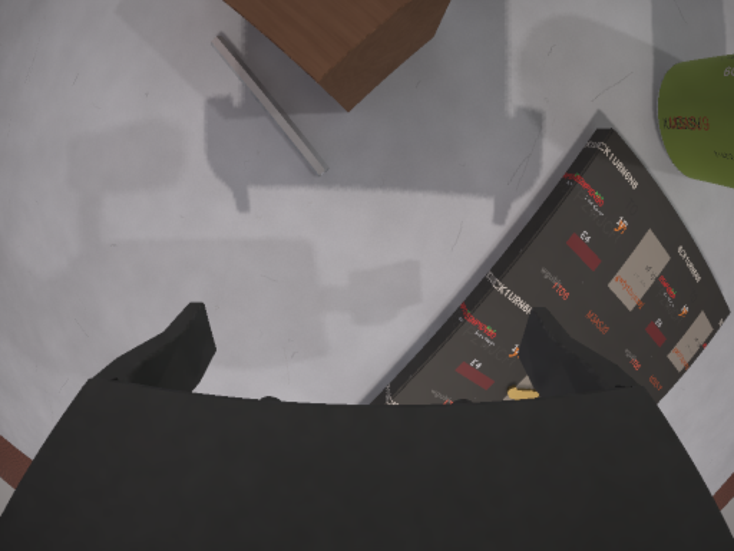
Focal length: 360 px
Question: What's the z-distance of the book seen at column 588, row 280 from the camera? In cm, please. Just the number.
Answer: 14.9

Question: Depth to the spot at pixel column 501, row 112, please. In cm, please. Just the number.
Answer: 14.0

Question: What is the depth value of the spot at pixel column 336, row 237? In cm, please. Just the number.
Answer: 16.3

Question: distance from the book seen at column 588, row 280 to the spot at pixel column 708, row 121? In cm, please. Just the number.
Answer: 9.7

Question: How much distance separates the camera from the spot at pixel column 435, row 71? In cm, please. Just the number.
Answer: 13.5

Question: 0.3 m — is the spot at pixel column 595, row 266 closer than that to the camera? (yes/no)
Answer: yes

